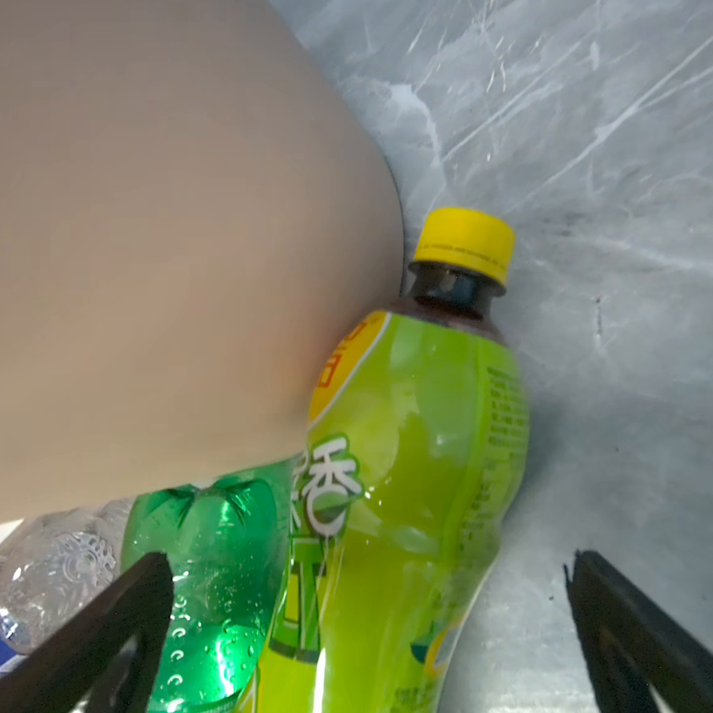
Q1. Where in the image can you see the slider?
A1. not in the image

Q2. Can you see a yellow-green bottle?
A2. yes

